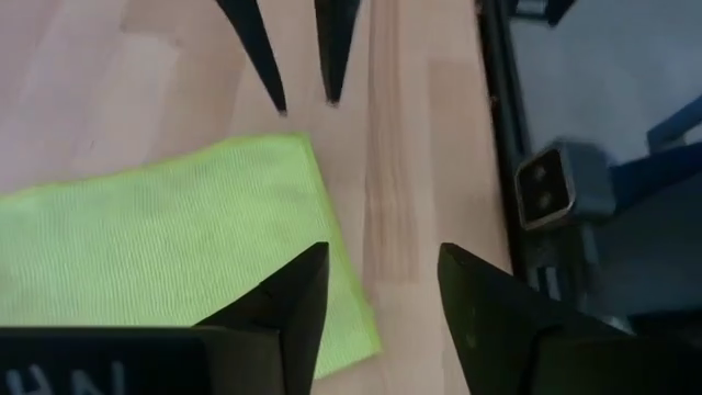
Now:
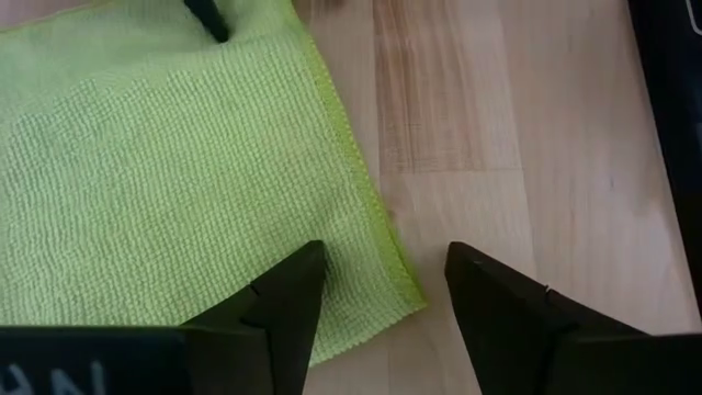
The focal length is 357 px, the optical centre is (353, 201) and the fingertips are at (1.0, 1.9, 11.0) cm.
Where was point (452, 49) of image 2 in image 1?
[407, 213]
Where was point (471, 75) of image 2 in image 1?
[415, 228]
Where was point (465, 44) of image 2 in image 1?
[414, 209]
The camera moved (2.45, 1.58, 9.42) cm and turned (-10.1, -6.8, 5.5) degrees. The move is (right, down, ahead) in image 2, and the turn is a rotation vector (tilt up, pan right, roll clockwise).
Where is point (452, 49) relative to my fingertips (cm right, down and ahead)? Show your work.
In image 1: (407, 213)
Lens distortion: small
Without the rotation = (407, 213) rotated by (10.1, 6.8, -5.5) degrees = (450, 142)
Disparity in y = 142 - 49 = 93 px
Pixels from centre = 142 - 201 = -59 px
Depth = (focal length * move down - pixels from centre * move ahead) / disparity = (357 * 1.58 - (-59) * 9.42) / 93 = (564.06 - (-555.78)) / 93 = 1119.84 / 93 = 12.0 cm
Right of the camera = (x - centre x) * depth / focal length = (452 - 353) * 12.0 / 357 = 3.3 cm
Down from the camera = (y - centre y) * depth / focal length = (49 - 201) * 12.0 / 357 = -5.1 cm
From the fingertips = (right, down, depth) - fingertips = (3.3, -5.1, 12.0) - (1.0, 1.9, 11.0) = (2.3, -7.0, 1.0) cm
Between the fingers? no
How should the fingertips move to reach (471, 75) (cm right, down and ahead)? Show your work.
In image 1: (415, 228)
Lens distortion: small
Without the rotation = (415, 228) rotated by (10.1, 6.8, -5.5) degrees = (459, 156)
Disparity in y = 156 - 75 = 81 px
Pixels from centre = 156 - 201 = -45 px
Depth = (focal length * move down - pixels from centre * move ahead) / disparity = (357 * 1.58 - (-45) * 9.42) / 81 = (564.06 - (-423.9)) / 81 = 987.96 / 81 = 12.2 cm
Right of the camera = (x - centre x) * depth / focal length = (471 - 353) * 12.2 / 357 = 4.0 cm
Down from the camera = (y - centre y) * depth / focal length = (75 - 201) * 12.2 / 357 = -4.3 cm
From the fingertips = (right, down, depth) - fingertips = (4.0, -4.3, 12.2) - (1.0, 1.9, 11.0) = (3.0, -6.2, 1.2) cm
Between the fingers? no
